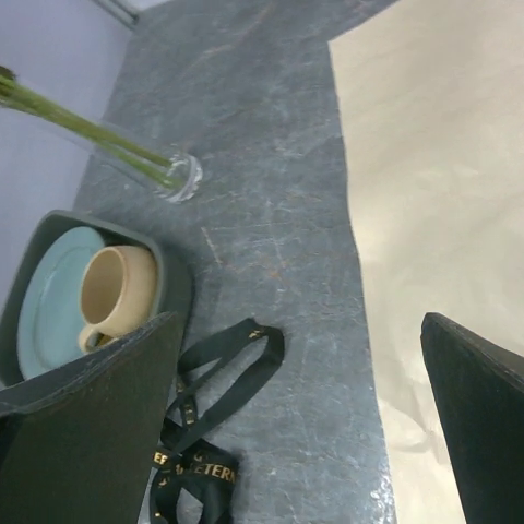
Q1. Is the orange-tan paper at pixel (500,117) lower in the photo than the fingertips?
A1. no

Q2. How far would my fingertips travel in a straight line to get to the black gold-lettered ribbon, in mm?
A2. around 348 millimetres

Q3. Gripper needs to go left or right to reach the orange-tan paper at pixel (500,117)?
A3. right

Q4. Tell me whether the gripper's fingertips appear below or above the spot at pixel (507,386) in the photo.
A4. above

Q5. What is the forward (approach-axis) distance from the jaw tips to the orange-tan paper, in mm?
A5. around 229 millimetres

